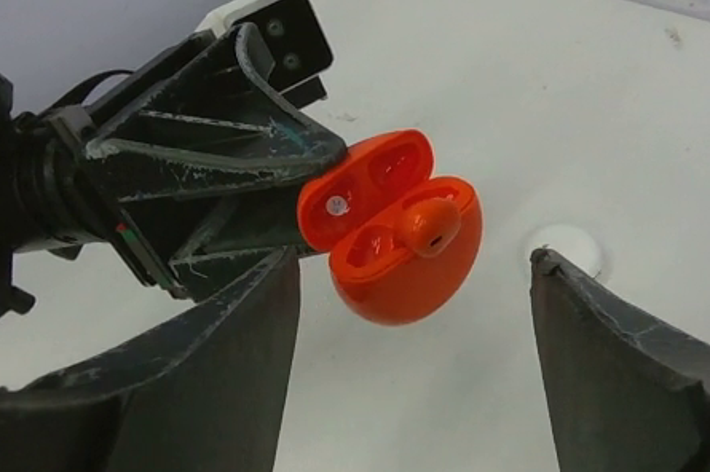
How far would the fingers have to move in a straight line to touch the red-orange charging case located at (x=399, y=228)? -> About 19 millimetres.
